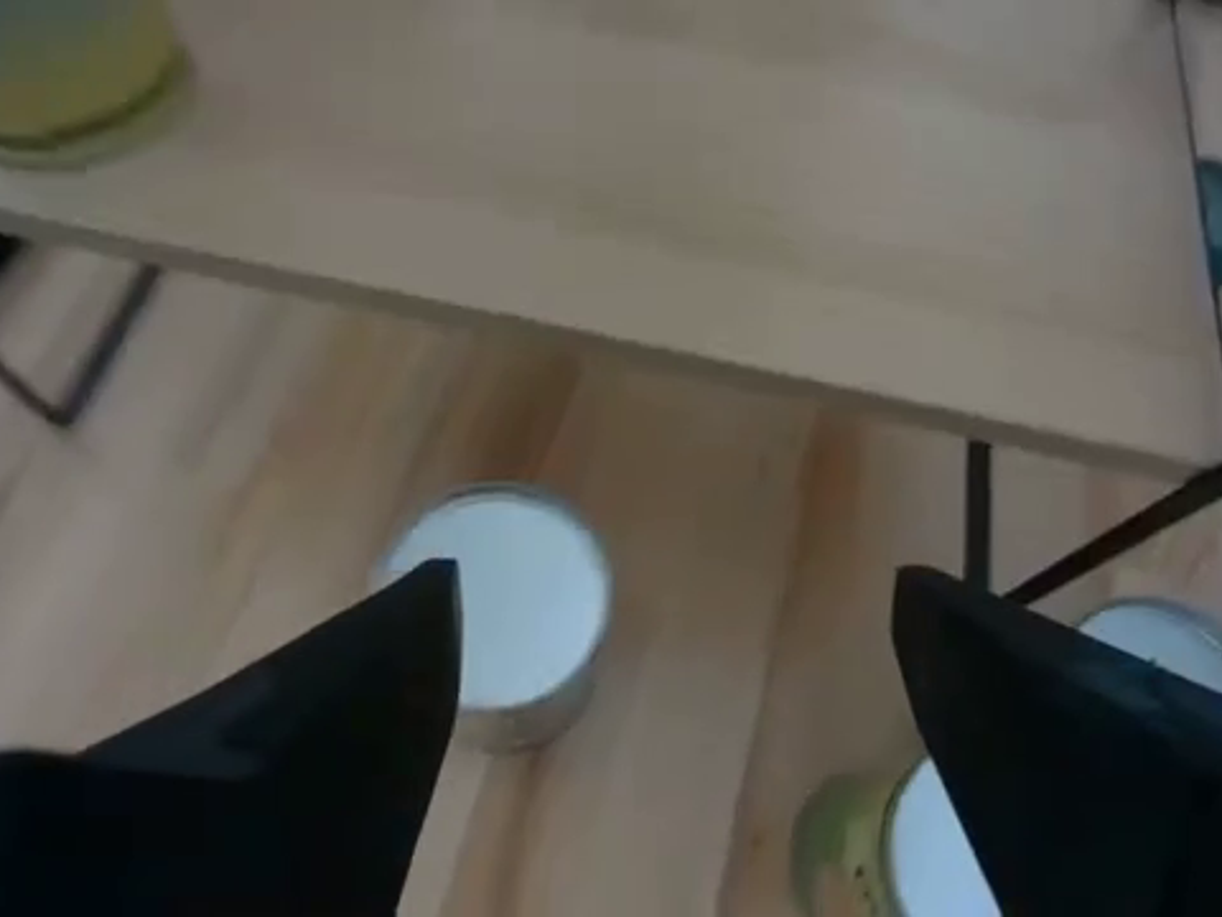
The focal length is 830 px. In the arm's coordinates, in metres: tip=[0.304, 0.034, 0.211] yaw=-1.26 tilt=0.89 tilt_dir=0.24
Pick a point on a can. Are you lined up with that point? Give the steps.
Can: pixel (523, 546)
Going straight down, the gripper lands at: (600, 830)
Offset right in the picture ≈ -0.029 m
Offset up in the picture ≈ 0.066 m
Picture right, in the arm's axes = (cos(yaw), sin(yaw)) = (cos(-1.26), sin(-1.26)) = (0.306, -0.952)
Picture up, in the arm's axes = (-sin(yaw), cos(yaw)) = (0.952, 0.306)
Move = offset right · picture right + offset up · picture up = -0.029 · (0.306, -0.952) + 0.066 · (0.952, 0.306) = (0.054, 0.048) m
Goal = tip + move = (0.304, 0.034) + (0.054, 0.048) = (0.358, 0.082) m
Length of the move = √(0.054² + 0.048²) = 0.072 m
Lined up (within 0.02 m)? 0.072 ≥ 0.02, so no
